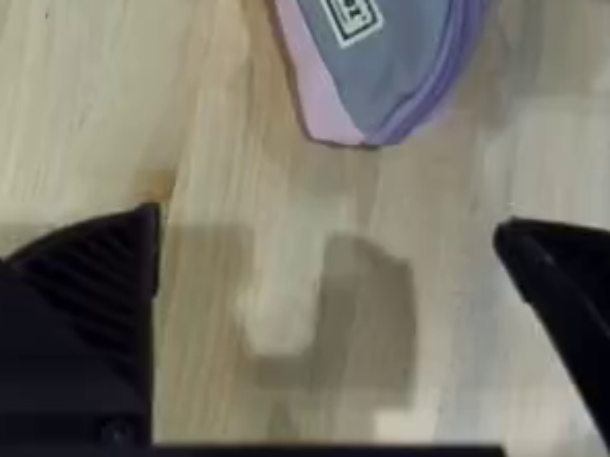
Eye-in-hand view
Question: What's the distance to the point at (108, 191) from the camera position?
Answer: 326 mm

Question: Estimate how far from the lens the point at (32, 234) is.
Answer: 316 mm

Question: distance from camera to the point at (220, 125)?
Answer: 343 mm

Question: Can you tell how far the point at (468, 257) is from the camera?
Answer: 370 mm

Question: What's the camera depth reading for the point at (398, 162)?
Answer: 365 mm

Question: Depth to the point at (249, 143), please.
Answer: 346 mm

